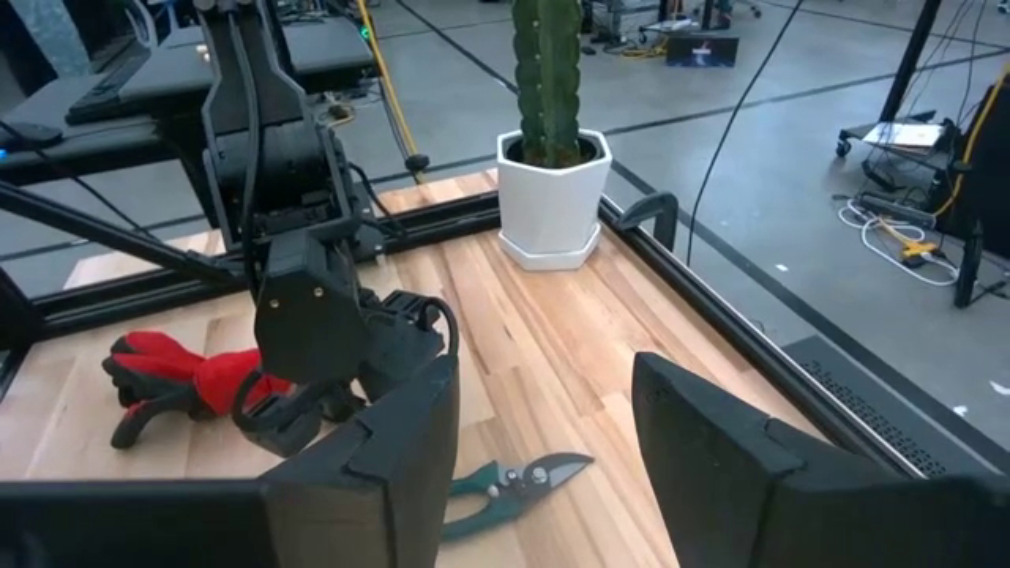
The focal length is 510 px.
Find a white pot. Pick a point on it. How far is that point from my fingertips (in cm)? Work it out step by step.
Where the fingertips would meet: at (550, 373), depth ~ 10.9 cm
White pot: at (548, 198), depth ~ 56.8 cm
Ahead = object depth - fingertip depth = 56.8 - 10.9 = 45.9 cm
Right of the fingertips ~ 4.3 cm
Down from the fingertips ~ -11.7 cm
Total distance = sqrt(ahead**2 + right**2 + down**2) = sqrt(45.9**2 + 4.3**2 + (-11.7)**2) = 47.6 cm
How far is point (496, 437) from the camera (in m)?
0.451
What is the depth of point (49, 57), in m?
3.863
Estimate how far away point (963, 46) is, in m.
3.592
